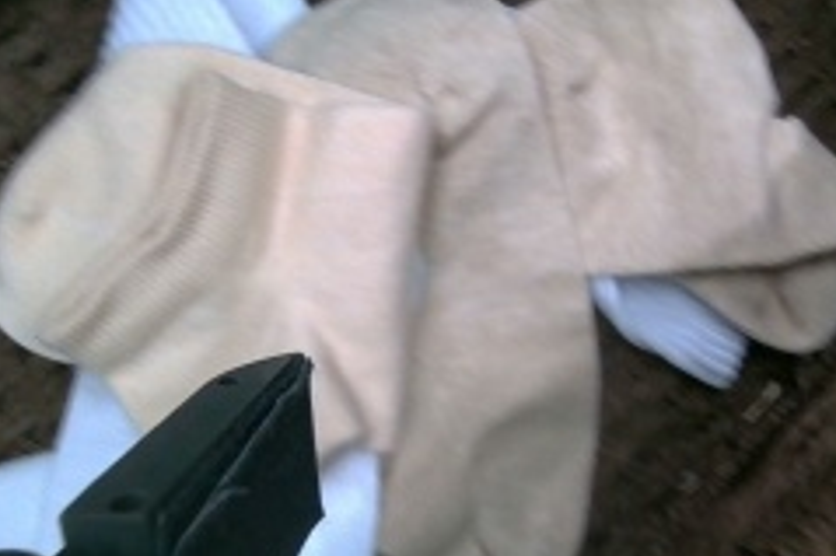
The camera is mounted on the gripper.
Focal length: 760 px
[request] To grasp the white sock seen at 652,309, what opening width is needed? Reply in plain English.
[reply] Roughly 1.8 centimeters.
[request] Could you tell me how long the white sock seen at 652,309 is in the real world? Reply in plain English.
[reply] Somewhere around 4.7 centimeters.
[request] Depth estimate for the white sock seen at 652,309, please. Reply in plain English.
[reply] Roughly 21.0 centimeters from the viewpoint.
